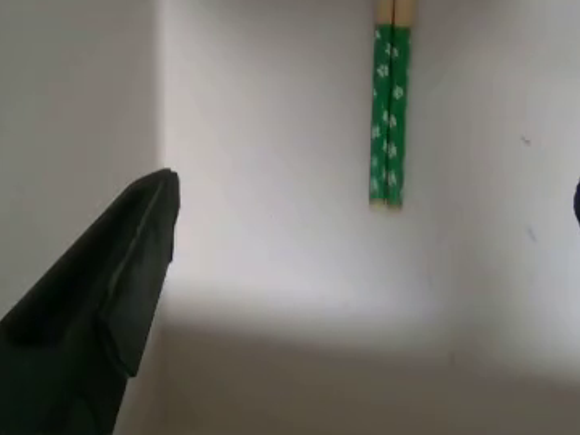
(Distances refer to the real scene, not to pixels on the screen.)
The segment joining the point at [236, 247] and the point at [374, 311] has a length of 7.4 cm.
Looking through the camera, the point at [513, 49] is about 20.6 cm away.
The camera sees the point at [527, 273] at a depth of 23.5 cm.
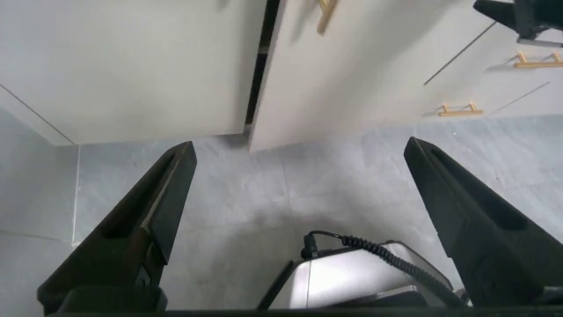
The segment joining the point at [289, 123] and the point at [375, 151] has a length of 35.7 cm.
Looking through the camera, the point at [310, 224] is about 81.2 cm away.
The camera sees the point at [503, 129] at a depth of 108.7 cm.
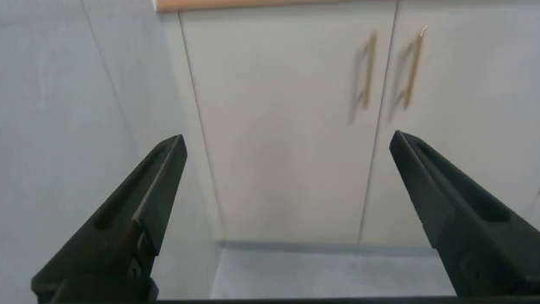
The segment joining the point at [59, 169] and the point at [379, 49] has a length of 54.4 cm.
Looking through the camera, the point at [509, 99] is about 56.2 cm away.
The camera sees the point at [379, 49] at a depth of 53.1 cm.
